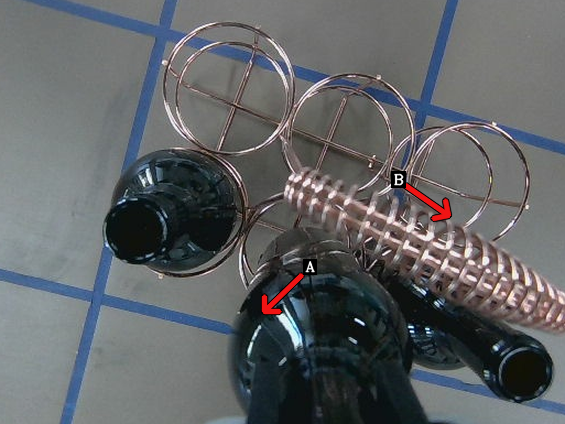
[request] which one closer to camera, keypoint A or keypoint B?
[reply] keypoint A
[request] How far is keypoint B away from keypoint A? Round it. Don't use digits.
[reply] thirty-one centimetres
